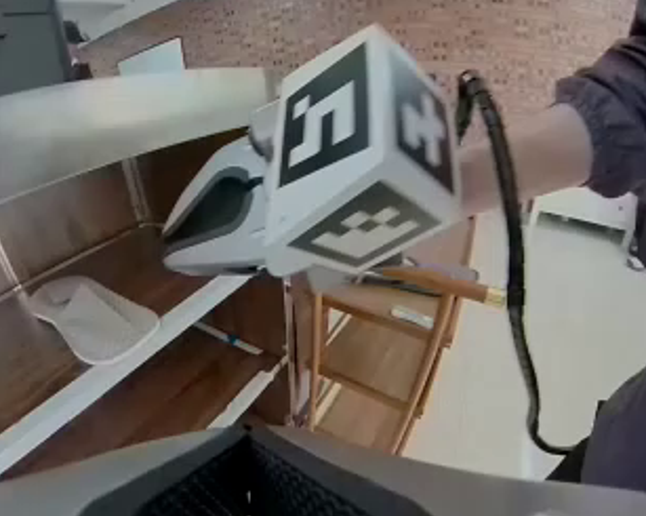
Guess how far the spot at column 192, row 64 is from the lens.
359.2 centimetres.
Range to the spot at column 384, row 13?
276.2 centimetres.
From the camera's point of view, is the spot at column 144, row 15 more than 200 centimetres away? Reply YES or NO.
YES.
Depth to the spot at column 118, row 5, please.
338.4 centimetres.
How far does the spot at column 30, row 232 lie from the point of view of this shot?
48.2 centimetres.
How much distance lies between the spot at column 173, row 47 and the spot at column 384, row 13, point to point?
205.0 centimetres.
